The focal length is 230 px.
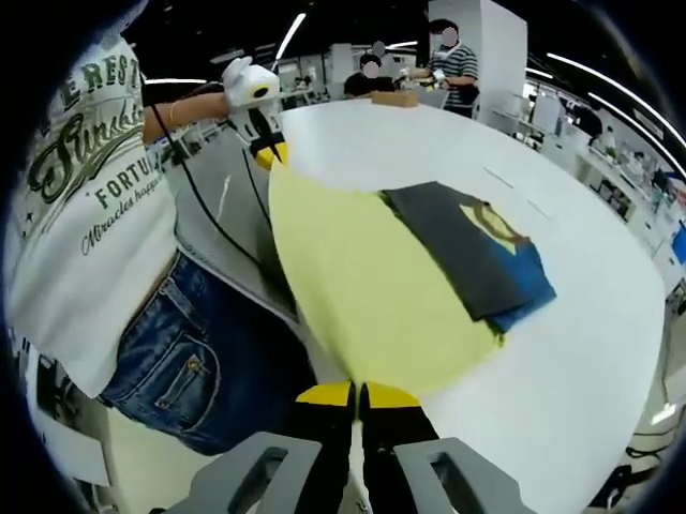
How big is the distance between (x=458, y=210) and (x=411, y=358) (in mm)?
287

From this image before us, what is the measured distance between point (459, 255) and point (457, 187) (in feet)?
0.75

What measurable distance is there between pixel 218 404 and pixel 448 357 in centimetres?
23.6

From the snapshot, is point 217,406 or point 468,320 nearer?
point 217,406

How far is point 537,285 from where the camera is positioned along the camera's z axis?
25.5 centimetres

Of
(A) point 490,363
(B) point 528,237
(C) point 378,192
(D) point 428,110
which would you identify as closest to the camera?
(A) point 490,363

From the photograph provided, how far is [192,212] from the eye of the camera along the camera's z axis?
19.7 centimetres

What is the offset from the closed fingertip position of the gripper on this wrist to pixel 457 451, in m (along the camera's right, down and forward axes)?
(0.019, -0.004, -0.081)

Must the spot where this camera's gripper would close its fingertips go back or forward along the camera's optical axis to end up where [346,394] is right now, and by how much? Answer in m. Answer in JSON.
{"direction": "back", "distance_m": 0.036}

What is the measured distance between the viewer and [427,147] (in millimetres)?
606

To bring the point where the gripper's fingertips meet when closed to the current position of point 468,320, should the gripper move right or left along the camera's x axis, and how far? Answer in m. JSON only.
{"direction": "right", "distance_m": 0.121}

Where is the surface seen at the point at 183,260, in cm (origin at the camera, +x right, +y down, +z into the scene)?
(-15.0, -1.3, 15.8)

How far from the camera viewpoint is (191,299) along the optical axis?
15.8 centimetres

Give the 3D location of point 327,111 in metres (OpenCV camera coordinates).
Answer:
(-0.167, -0.994, 1.109)

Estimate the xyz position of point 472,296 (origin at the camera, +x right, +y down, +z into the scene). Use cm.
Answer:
(14.7, 2.6, 25.8)

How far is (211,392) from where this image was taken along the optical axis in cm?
16.0

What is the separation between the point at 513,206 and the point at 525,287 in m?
0.25

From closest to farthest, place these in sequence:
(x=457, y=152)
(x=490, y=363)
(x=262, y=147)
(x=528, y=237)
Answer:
(x=490, y=363) → (x=262, y=147) → (x=528, y=237) → (x=457, y=152)

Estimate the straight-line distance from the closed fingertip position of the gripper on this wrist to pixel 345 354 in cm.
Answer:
1.9

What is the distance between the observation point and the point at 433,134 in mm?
709

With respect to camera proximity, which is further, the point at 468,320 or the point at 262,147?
the point at 262,147

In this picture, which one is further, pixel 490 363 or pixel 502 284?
pixel 502 284

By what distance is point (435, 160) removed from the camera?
21.17 inches

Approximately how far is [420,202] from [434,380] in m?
0.30

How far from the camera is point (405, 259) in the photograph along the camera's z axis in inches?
11.22

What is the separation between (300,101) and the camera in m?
3.96

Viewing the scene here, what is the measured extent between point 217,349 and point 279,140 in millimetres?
293
